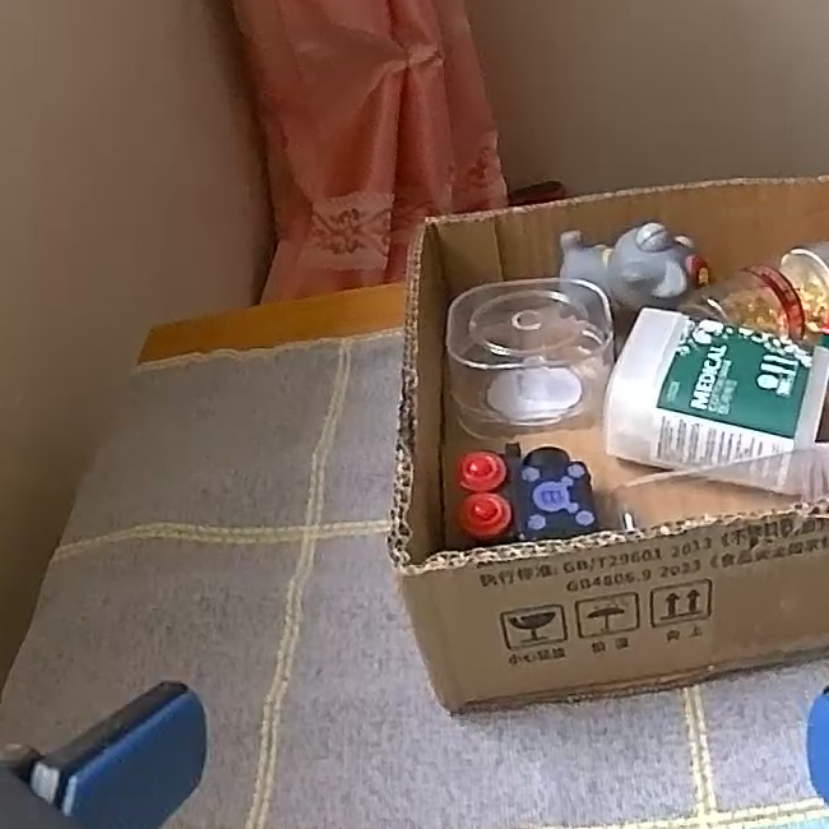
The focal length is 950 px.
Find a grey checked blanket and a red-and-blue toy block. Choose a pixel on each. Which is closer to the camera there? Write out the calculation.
Grey checked blanket: at (212, 533), depth ≈ 41.4 cm
Red-and-blue toy block: at (520, 494), depth ≈ 34.8 cm
Comparison: 34.8 < 41.4
Closer: red-and-blue toy block
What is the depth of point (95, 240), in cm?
60.1
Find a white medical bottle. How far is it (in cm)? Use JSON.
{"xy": [711, 399], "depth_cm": 35.2}
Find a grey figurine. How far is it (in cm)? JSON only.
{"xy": [638, 259], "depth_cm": 42.2}
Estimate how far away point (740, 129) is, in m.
1.241
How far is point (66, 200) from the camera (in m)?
0.561
